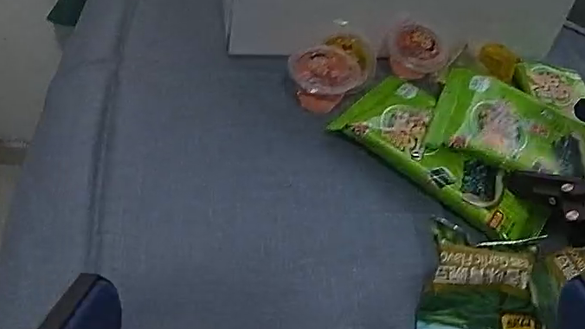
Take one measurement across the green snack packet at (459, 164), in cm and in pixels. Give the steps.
Real size ≈ 14.6 cm
Edge pixels: (359, 98), (544, 221)
Apparent size = sqrt((544 - 359)^2 + (221 - 98)^2) = 222 px
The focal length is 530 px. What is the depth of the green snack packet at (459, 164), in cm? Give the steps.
Depth = focal length * real size / apparent size = 530 * 14.6 / 222 = 34.9 cm
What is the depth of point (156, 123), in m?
0.321
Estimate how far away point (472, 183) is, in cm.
31.7
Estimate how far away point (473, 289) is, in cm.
26.2
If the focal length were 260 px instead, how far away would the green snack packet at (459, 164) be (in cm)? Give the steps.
Depth = focal length * real size / apparent size = 260 * 14.6 / 222 = 17.1 cm
